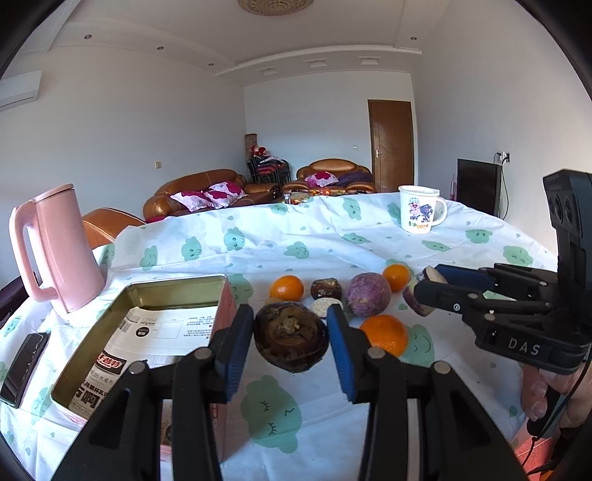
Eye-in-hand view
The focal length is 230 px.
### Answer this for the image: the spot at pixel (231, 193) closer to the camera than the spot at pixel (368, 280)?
nope

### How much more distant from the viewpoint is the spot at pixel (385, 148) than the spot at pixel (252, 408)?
3.6 metres

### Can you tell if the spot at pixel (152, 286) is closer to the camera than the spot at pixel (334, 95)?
yep

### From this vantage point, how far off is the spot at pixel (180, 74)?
2.4 metres

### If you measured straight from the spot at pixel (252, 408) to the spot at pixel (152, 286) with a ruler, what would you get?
0.2 metres

